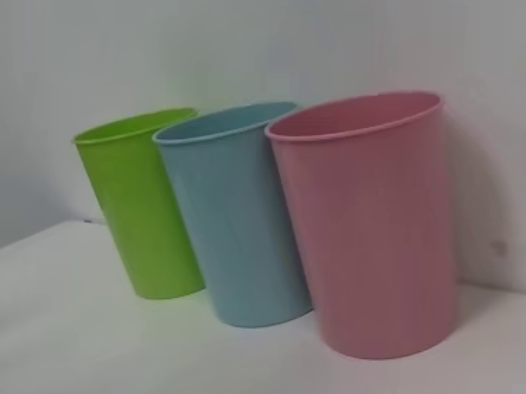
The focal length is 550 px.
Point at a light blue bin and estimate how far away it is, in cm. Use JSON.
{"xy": [238, 212], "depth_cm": 55.8}
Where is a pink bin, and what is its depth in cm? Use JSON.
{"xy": [373, 220], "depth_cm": 45.9}
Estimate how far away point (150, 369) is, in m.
0.583
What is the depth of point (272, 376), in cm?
53.2
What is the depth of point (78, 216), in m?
1.167
